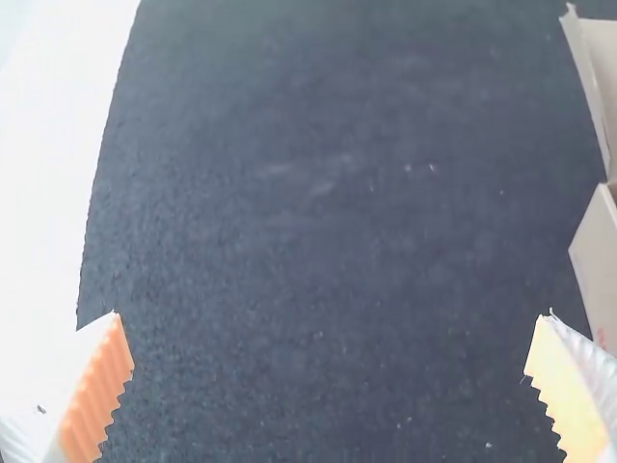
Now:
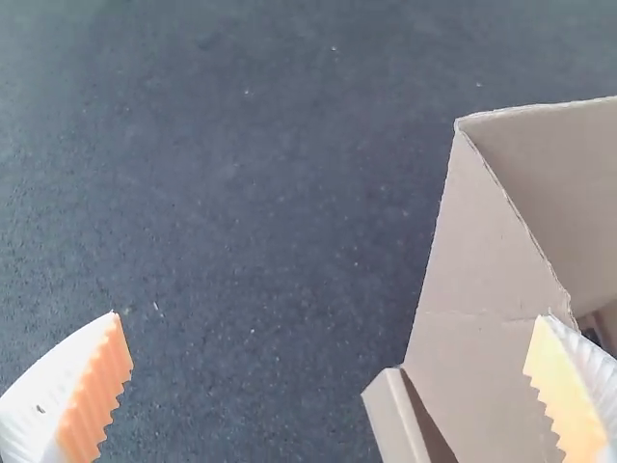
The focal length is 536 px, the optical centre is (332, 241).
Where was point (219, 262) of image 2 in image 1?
[479, 147]
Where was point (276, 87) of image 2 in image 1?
[513, 54]
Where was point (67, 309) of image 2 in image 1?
[356, 161]
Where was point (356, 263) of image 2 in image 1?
[570, 164]
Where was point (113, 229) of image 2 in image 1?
[398, 116]
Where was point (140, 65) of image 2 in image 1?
[410, 22]
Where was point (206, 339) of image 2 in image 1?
[468, 191]
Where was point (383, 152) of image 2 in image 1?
[585, 105]
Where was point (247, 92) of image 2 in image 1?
[493, 53]
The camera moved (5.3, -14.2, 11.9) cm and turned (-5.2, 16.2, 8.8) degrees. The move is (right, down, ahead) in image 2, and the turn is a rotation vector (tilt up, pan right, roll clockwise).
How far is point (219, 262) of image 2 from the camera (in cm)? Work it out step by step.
Same point in image 1: (479, 147)
Lens distortion: too large to triangulate
Depth ≈ 32.3 cm
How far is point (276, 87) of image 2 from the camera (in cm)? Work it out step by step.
Same point in image 1: (513, 54)
Lens distortion: too large to triangulate
Depth ≈ 38.8 cm
